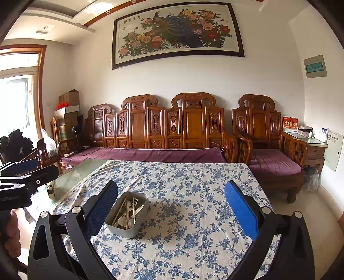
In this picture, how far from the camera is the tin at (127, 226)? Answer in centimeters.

About 38.7 cm from the camera.

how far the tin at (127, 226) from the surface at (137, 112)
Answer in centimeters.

About 147.0 cm.

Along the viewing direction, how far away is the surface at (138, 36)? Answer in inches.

Close to 53.1 in.

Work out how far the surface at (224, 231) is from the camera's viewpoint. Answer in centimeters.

36.5 cm from the camera.

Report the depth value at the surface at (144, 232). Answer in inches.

The camera is 15.4 in from the surface at (144, 232).

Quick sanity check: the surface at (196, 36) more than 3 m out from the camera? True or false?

False.

